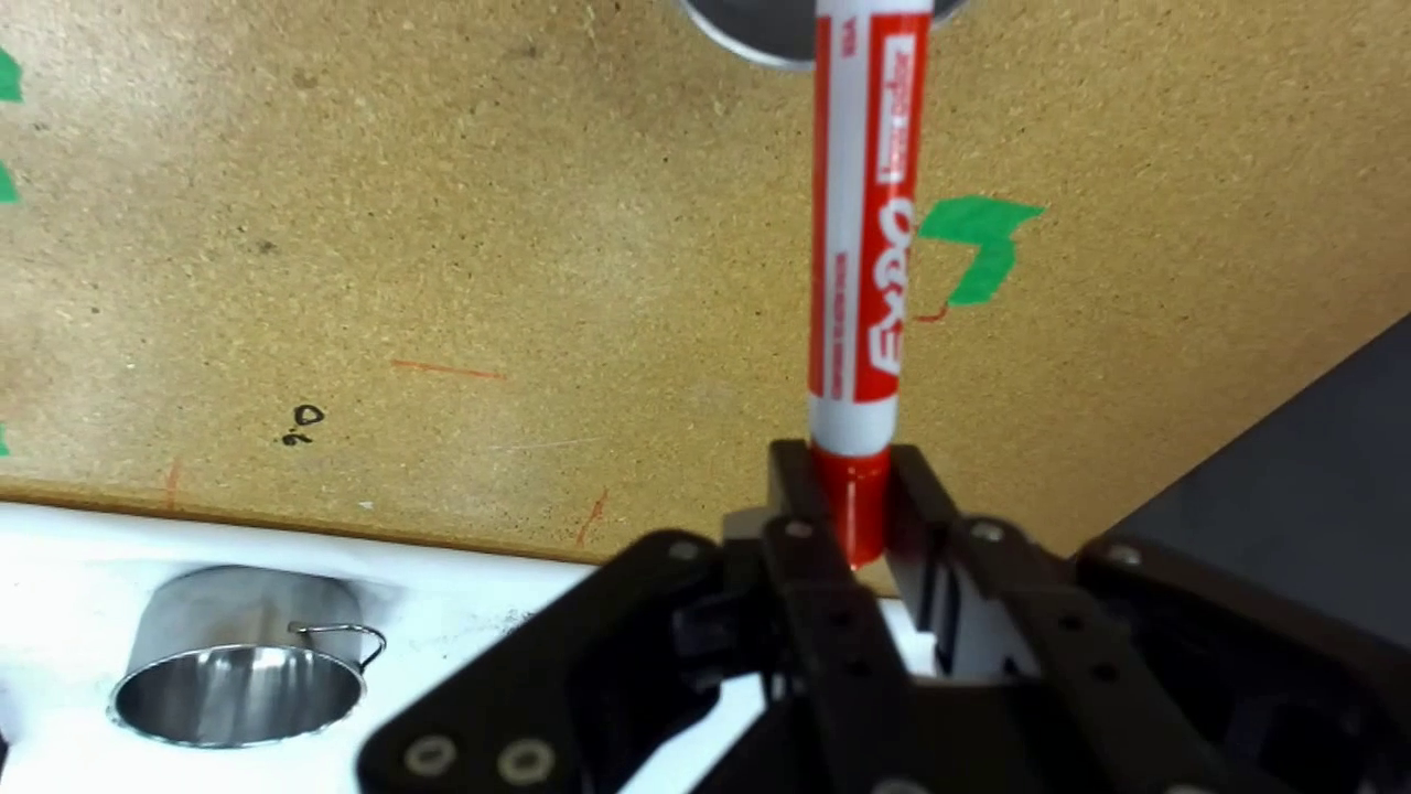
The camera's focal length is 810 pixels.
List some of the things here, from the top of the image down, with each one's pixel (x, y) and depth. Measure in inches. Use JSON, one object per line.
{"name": "green tape", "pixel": [984, 223], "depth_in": 15.6}
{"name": "metal cup", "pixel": [222, 656], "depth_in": 17.9}

